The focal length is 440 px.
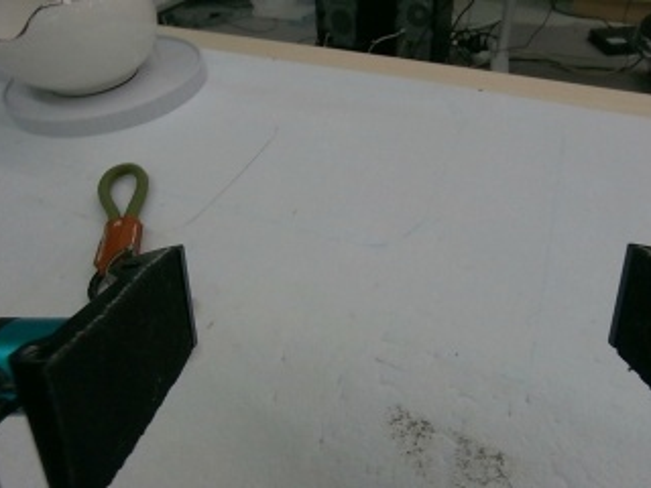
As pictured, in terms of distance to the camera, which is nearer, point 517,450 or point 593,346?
point 517,450

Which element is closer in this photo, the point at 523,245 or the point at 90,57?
the point at 523,245

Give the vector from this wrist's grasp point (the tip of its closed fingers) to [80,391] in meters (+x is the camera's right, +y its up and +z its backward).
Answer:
(-0.049, -0.011, 0.051)

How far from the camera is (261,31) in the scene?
87.06 inches

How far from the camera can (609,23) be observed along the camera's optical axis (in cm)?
192.7

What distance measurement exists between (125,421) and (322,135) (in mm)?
286

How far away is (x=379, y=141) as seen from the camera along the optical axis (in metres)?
0.321

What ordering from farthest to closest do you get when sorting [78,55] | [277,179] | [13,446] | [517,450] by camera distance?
[78,55] > [277,179] > [13,446] > [517,450]

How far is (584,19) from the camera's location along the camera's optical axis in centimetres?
201.1

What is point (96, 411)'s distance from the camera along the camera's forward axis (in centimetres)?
6.3

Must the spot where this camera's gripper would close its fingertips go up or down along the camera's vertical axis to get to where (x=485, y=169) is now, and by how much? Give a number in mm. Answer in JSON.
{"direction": "up", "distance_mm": 58}

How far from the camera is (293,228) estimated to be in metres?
0.265

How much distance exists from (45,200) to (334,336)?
0.225 m

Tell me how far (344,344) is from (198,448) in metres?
0.075

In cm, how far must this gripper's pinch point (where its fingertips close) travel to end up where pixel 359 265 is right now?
12.9

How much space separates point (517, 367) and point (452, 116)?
0.211 meters

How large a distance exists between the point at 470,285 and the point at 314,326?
0.083 m

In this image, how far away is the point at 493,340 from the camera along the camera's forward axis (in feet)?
0.662

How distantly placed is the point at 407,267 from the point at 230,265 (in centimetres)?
9.7

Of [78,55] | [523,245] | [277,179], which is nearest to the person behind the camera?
[523,245]

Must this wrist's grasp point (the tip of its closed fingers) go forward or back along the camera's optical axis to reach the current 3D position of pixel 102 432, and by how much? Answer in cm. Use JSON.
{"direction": "back", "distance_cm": 4.7}

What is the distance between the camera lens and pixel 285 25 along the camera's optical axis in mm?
2246

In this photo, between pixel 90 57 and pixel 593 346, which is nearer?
pixel 593 346

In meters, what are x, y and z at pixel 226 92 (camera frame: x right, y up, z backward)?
(-0.086, 0.133, -0.393)

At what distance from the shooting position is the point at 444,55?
1709 mm

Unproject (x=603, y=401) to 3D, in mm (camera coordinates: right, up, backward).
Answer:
(117, -67, -178)

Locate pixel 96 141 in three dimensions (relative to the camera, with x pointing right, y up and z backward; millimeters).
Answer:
(-177, 80, -352)
